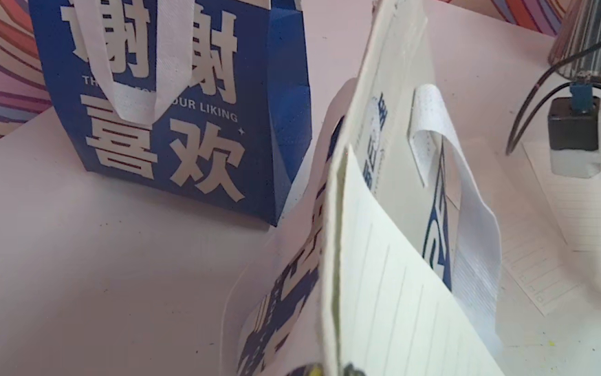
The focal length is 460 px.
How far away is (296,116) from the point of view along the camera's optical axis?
0.404 m

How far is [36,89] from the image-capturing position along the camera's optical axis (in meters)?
0.531

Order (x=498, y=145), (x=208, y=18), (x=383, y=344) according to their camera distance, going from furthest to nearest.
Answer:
(x=498, y=145) → (x=208, y=18) → (x=383, y=344)

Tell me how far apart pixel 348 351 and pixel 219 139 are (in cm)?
28.9

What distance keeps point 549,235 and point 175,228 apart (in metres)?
0.347

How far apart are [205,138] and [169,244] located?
10.2 cm

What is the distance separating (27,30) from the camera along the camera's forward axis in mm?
496

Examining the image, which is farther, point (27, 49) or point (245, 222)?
point (27, 49)

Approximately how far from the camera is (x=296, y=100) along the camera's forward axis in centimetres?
39.2

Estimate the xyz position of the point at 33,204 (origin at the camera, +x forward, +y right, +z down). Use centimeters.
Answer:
(44.5, -24.4, 1.2)

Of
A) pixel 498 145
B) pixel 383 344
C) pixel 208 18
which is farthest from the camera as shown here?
pixel 498 145

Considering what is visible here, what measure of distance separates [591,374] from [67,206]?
457 millimetres

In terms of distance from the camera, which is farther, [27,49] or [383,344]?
[27,49]

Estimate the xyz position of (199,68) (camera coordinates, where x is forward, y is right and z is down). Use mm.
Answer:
(339, -73, -84)

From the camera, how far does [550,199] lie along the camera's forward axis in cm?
45.6

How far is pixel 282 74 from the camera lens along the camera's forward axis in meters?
0.343

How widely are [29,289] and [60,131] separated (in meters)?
0.178

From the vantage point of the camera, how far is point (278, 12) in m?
0.307

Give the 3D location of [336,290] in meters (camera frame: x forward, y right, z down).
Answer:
(0.100, 0.008, 0.020)

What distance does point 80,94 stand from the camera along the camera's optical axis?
38.6 cm

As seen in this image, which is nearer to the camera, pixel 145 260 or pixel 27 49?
pixel 145 260

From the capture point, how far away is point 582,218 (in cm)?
44.1

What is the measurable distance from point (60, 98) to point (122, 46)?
8.1 cm
